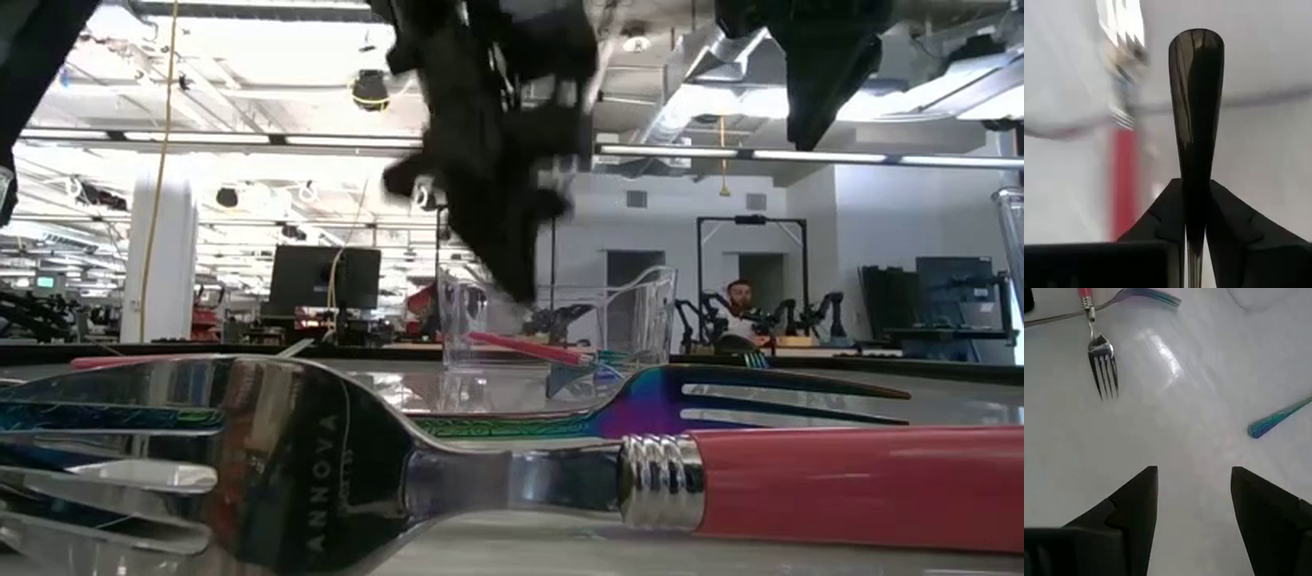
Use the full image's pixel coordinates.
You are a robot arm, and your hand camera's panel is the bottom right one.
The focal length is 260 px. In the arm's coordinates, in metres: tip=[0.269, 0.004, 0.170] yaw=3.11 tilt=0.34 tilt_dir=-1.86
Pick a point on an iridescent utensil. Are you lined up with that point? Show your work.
Iridescent utensil: at (1033, 324)
Spot straight below the gripper: (1166, 444)
Error right in the image ≈ -0.136 m
Error up in the image ≈ 0.122 m
Image right, in the arm's axes = (cos(yaw), sin(yaw)) = (cos(3.11), sin(3.11)) = (-1.000, 0.032)
Image up, in the arm's axes = (-sin(yaw), cos(yaw)) = (-0.032, -1.000)
Move = error right × image right + error up × image up = -0.136 × (-1.000, 0.032) + 0.122 × (-0.032, -1.000) = (0.132, -0.126) m
Goal = tip + move = (0.269, 0.004) + (0.132, -0.126) = (0.401, -0.122) m
Distance to move = √(0.132² + (-0.126)²) = 0.182 m
Lined up (within 0.02 m)? 0.182 ≥ 0.02, so no
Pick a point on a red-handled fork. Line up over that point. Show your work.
Red-handled fork: at (1102, 368)
Spot straight below the gripper: (1166, 444)
Error right in the image ≈ -0.068 m
Error up in the image ≈ 0.080 m
Image right, in the arm's axes = (cos(yaw), sin(yaw)) = (cos(3.11), sin(3.11)) = (-1.000, 0.032)
Image up, in the arm's axes = (-sin(yaw), cos(yaw)) = (-0.032, -1.000)
Move = error right × image right + error up × image up = -0.068 × (-1.000, 0.032) + 0.080 × (-0.032, -1.000) = (0.065, -0.082) m
Goal = tip + move = (0.269, 0.004) + (0.065, -0.082) = (0.334, -0.078) m
Distance to move = √(0.065² + (-0.082)²) = 0.105 m
Lined up before the move (within 0.02 m)? 0.105 ≥ 0.02, so no
